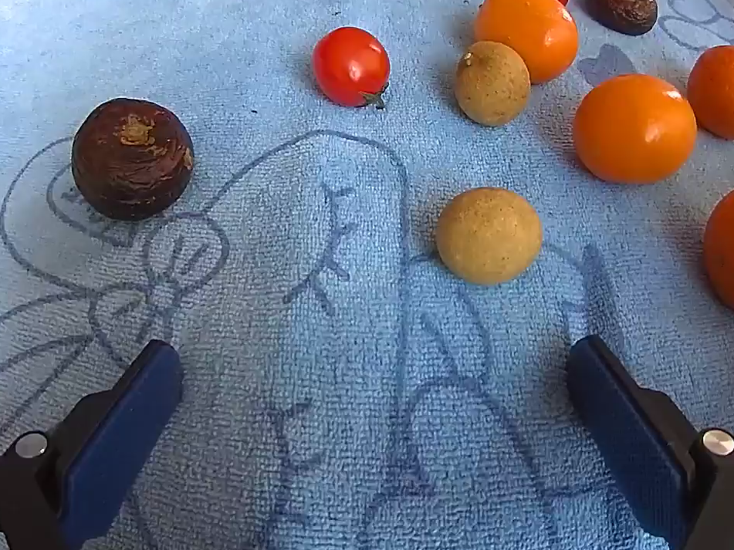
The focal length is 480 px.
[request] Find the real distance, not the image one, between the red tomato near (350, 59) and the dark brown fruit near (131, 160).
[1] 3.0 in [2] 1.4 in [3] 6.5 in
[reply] 1
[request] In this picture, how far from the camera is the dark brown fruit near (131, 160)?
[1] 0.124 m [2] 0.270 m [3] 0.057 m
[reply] 1
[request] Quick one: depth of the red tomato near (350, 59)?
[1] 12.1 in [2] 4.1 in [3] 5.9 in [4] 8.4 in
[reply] 3
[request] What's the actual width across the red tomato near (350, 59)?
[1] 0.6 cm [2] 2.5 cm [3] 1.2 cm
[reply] 2
